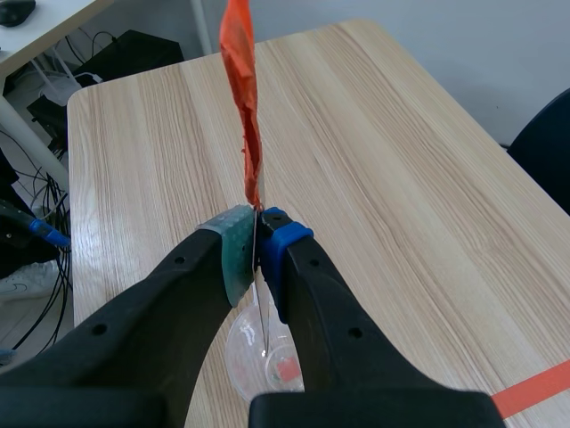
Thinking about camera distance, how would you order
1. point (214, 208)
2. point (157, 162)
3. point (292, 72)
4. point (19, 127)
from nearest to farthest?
point (214, 208), point (157, 162), point (292, 72), point (19, 127)

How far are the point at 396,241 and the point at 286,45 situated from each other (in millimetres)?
431

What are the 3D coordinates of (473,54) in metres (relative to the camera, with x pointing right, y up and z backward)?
(0.412, 0.355, -0.777)

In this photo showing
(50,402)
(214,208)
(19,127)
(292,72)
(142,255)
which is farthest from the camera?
(19,127)

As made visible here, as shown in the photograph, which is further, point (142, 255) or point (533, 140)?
point (533, 140)

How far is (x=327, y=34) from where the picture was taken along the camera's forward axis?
658 millimetres

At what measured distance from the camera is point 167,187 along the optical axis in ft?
1.569

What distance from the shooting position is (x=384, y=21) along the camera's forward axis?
2.679ft

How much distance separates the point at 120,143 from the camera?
52.5cm

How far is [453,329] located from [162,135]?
0.469m

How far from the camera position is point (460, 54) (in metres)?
0.790

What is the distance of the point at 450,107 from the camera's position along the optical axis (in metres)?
0.543

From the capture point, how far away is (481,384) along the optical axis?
336 mm

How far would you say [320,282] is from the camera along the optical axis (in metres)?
0.081

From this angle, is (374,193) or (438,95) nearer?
(374,193)

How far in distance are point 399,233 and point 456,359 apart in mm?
151

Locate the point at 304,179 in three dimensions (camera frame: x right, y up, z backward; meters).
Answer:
(0.018, 0.044, -0.478)

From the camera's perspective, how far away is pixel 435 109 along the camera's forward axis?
21.31 inches

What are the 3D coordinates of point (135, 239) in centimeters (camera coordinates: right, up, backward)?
(-19.5, -3.4, -43.7)

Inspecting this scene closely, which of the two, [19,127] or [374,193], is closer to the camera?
[374,193]

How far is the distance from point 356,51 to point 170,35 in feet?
2.614

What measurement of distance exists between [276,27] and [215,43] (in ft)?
0.866

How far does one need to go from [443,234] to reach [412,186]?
0.250 ft
